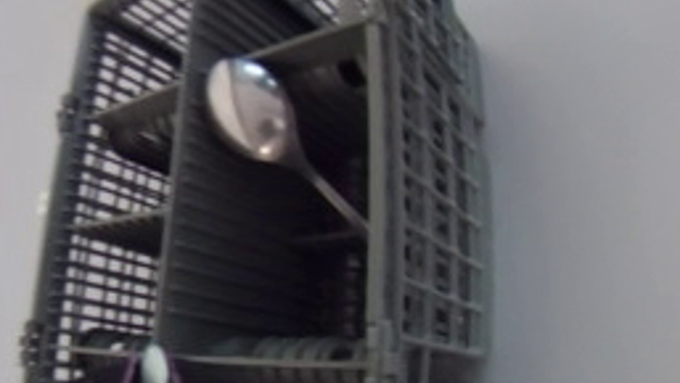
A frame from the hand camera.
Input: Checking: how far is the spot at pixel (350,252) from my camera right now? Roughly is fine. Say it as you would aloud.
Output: two hundred fifty-three millimetres
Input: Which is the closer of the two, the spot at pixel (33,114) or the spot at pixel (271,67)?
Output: the spot at pixel (271,67)
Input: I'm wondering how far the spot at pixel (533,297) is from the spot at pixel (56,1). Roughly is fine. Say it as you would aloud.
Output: five hundred twenty millimetres
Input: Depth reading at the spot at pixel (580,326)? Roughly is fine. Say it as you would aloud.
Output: two hundred twenty-three millimetres
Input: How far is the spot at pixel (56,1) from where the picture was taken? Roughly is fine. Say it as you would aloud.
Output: five hundred thirty-three millimetres
